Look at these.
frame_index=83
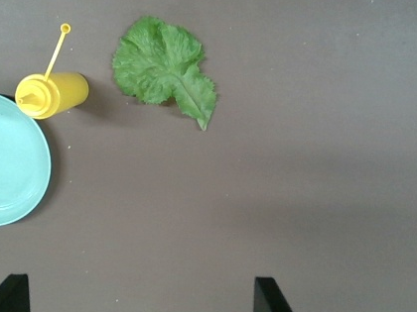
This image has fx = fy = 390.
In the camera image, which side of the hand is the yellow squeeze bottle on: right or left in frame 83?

left

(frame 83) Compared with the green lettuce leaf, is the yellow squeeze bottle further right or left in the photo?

left

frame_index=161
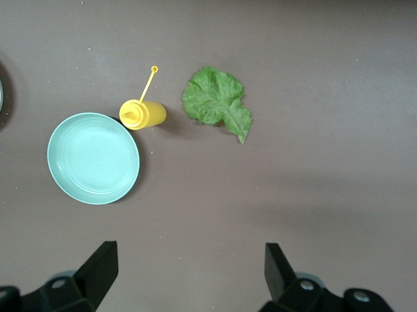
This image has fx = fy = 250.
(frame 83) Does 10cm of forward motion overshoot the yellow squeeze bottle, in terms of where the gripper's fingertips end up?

No

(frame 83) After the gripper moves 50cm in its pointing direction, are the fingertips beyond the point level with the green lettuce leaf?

Yes

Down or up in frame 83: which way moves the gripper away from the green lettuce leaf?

down

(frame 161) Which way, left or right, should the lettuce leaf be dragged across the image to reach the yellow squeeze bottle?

left

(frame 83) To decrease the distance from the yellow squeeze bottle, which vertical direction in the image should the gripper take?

up

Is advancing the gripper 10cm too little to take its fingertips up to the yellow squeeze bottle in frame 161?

Yes

